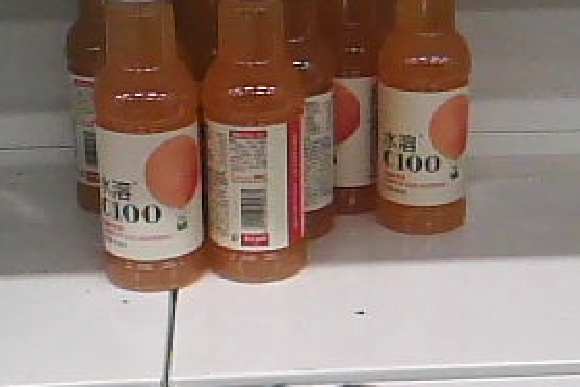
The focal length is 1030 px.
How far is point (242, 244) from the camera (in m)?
0.644
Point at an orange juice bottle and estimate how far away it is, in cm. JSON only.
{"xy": [425, 55], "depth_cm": 68.8}
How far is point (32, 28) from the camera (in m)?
0.811
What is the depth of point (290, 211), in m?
0.646
